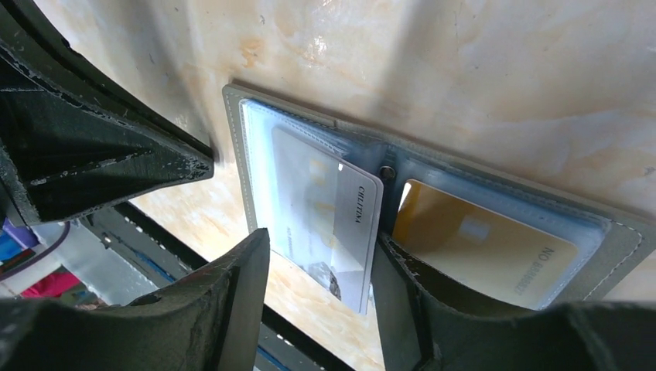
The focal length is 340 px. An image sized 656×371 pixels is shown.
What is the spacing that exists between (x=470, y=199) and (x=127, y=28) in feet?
0.59

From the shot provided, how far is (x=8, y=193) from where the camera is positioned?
13.0 centimetres

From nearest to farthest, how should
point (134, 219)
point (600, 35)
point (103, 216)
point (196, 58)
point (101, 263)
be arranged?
point (600, 35)
point (196, 58)
point (134, 219)
point (103, 216)
point (101, 263)

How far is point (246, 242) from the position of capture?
0.12 meters

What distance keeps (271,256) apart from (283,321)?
96 mm

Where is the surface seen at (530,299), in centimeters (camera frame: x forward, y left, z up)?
(11.3, -6.9, -3.8)

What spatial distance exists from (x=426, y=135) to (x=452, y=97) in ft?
0.05

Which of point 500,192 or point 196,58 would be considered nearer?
point 500,192

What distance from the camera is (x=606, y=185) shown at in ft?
0.30

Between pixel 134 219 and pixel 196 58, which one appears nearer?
pixel 196 58

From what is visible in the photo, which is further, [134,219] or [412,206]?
[134,219]

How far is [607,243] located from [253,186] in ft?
0.47

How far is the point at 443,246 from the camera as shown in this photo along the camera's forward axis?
0.396 ft

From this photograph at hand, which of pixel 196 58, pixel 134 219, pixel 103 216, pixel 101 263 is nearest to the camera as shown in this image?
pixel 196 58

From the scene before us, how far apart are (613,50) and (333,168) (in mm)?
84

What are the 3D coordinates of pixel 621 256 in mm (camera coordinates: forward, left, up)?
(99, -88, -20)

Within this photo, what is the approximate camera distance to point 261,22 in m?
0.12

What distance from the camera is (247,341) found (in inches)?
4.05

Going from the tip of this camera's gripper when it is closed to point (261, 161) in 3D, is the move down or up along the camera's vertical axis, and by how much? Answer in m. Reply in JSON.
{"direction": "up", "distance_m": 0.033}

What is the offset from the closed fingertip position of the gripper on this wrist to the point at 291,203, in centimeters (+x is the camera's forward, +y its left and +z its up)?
(0.7, 1.3, 1.3)

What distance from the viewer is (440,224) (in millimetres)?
116

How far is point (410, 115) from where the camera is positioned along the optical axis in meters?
0.11

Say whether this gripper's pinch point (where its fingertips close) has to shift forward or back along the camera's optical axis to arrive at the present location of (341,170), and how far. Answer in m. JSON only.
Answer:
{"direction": "back", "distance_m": 0.026}

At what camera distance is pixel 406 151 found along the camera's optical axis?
119mm

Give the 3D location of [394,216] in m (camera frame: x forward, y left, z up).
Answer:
(0.128, -0.025, -0.011)

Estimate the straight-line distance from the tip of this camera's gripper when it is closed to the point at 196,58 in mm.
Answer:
98

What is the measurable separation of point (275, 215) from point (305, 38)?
0.286 ft
